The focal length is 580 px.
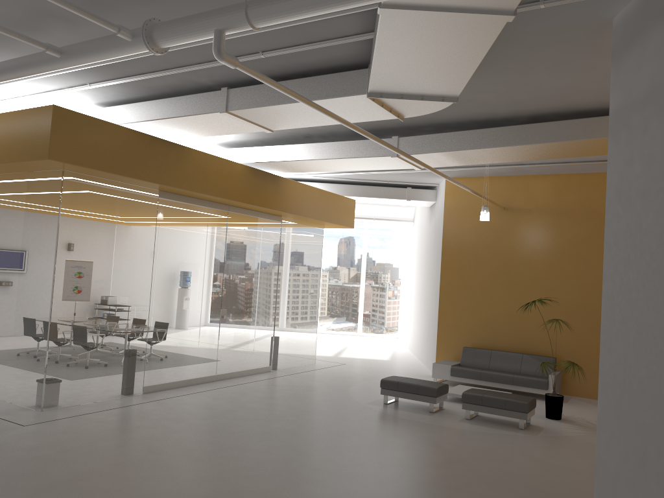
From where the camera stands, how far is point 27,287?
26.5 feet

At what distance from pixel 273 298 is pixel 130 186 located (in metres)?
4.26

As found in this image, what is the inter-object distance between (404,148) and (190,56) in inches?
143

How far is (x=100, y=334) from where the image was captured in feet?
27.8

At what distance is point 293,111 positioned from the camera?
726 cm

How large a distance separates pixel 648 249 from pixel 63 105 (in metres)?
8.52

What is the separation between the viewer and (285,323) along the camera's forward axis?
493 inches

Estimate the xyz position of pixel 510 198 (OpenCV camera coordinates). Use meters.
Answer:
(3.85, -1.10, 12.41)

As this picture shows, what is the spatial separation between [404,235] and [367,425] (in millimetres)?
13316

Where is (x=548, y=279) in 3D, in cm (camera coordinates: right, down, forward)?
(448, 64, 1188)

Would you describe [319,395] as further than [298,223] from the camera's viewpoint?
No

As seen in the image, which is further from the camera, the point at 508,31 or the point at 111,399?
the point at 111,399

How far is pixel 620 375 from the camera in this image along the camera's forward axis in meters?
4.60

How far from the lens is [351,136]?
9931mm

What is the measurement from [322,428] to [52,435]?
3.32 m

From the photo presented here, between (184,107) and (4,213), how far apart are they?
322 cm

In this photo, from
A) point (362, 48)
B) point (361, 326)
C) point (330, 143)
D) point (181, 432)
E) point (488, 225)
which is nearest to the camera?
point (362, 48)

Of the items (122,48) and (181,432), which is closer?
(122,48)

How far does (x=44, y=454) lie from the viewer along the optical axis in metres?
6.03

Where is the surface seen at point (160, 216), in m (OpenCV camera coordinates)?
(-2.81, -0.54, 9.41)

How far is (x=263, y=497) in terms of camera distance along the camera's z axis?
5256 mm

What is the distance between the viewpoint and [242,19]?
4481 millimetres

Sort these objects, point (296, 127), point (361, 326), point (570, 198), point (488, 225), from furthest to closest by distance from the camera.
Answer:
point (361, 326) > point (488, 225) > point (570, 198) > point (296, 127)
